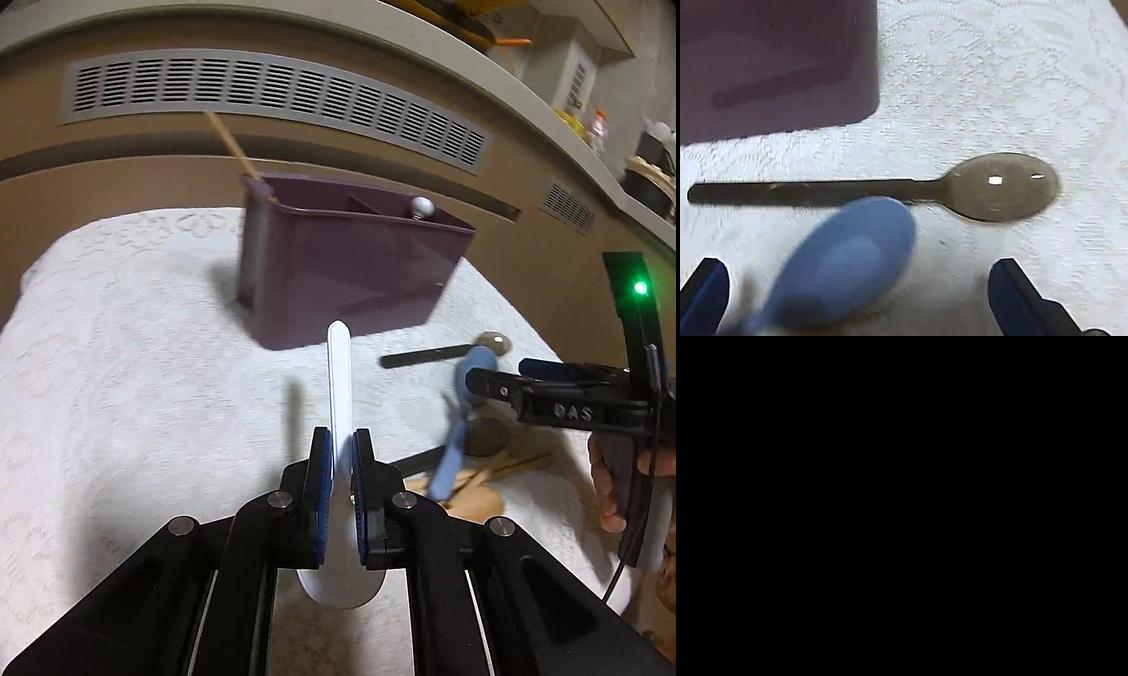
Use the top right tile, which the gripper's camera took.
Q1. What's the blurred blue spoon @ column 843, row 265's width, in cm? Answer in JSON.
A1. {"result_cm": 3.6}

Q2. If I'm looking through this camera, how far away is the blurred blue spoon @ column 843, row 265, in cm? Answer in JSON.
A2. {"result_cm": 13.2}

